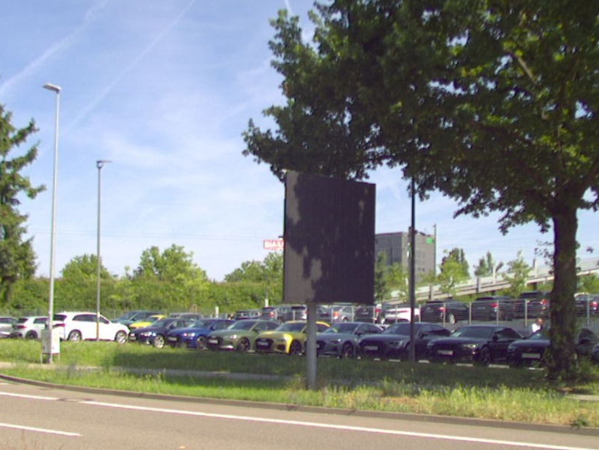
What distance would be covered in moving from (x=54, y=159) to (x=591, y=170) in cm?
1913

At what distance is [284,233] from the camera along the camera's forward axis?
51.3ft

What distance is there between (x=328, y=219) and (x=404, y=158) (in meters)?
3.18

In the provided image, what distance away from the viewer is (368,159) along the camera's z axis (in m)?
18.9

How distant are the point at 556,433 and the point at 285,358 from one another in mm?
14992

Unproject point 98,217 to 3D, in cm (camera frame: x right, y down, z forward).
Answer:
(-930, -31, 3459)

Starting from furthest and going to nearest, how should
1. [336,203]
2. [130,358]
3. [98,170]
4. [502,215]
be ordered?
[98,170]
[130,358]
[502,215]
[336,203]

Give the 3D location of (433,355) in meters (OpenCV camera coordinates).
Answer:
(4.23, 4.00, 23.68)

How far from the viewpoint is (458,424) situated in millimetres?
12469

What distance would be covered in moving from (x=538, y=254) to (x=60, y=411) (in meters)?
12.0

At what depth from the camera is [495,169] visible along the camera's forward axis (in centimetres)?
1695

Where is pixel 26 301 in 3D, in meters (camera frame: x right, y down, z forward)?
(-28.87, 7.80, 78.11)

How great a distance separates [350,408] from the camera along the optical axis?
547 inches

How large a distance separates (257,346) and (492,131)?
47.0 feet

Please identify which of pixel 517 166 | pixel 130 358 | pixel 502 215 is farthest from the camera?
pixel 130 358

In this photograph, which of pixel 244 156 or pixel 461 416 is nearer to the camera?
pixel 461 416

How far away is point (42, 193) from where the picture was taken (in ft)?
116

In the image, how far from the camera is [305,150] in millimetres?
18137

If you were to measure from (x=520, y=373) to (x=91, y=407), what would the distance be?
11222 mm

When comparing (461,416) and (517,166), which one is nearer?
(461,416)

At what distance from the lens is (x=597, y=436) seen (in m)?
11.1

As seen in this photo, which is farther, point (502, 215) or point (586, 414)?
point (502, 215)

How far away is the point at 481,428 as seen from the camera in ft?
39.6
